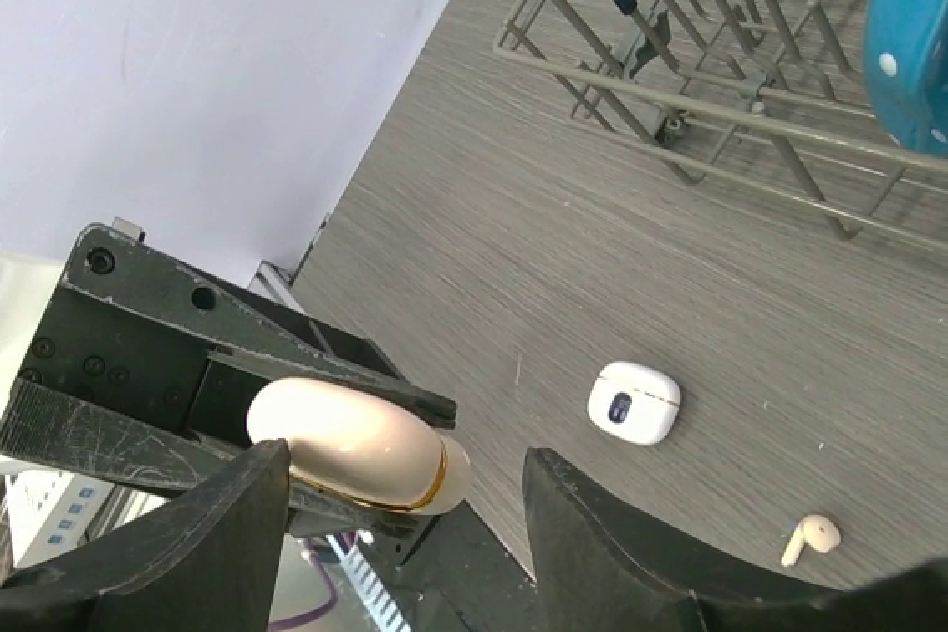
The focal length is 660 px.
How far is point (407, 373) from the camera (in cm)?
55.0
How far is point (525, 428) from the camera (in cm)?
45.5
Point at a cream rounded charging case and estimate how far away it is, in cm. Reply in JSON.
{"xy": [634, 403], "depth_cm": 37.7}
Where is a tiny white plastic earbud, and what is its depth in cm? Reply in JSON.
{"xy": [816, 532], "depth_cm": 31.3}
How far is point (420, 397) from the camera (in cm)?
17.1
